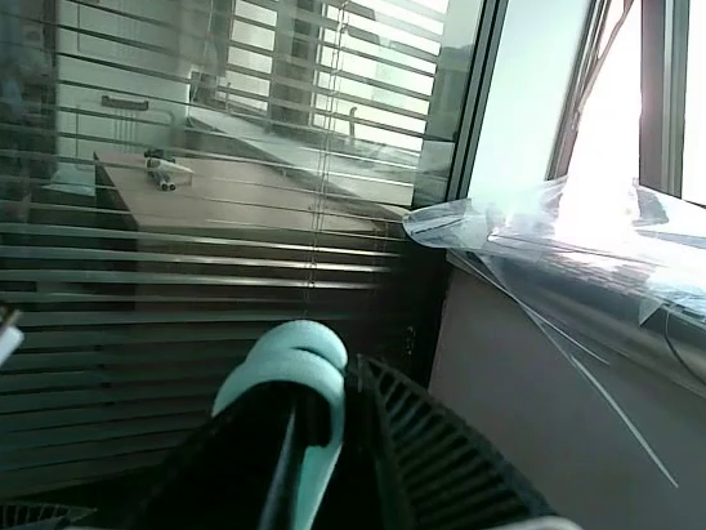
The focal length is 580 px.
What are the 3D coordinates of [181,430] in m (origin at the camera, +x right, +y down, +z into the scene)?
(-0.203, 0.195, 0.696)

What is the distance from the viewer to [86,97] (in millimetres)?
544

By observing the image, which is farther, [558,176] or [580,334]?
[558,176]

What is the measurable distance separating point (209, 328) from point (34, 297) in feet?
0.576

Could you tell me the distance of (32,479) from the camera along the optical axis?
62.2cm

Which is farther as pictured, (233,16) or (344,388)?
(233,16)

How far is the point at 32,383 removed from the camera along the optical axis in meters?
0.597

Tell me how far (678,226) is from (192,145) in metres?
0.509

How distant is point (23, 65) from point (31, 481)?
1.356 ft

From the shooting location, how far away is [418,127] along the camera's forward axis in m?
0.702

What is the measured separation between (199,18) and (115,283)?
27.2cm

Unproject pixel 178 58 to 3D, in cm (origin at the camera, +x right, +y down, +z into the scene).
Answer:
(-16.4, -19.5, 56.7)

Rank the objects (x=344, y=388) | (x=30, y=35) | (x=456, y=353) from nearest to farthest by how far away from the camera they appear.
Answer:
1. (x=344, y=388)
2. (x=30, y=35)
3. (x=456, y=353)

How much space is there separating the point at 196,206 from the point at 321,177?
14.3 cm

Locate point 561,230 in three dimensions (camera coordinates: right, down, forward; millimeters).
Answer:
(222, -37, 611)

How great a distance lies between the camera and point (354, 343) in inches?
30.23

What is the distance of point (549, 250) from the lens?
57.4 cm

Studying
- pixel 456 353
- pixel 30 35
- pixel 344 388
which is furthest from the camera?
pixel 456 353

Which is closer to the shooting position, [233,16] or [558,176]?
[233,16]

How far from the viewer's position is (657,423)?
48.5 centimetres

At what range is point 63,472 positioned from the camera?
637 mm

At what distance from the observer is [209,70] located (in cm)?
58.4

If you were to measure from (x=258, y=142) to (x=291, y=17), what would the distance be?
129 millimetres
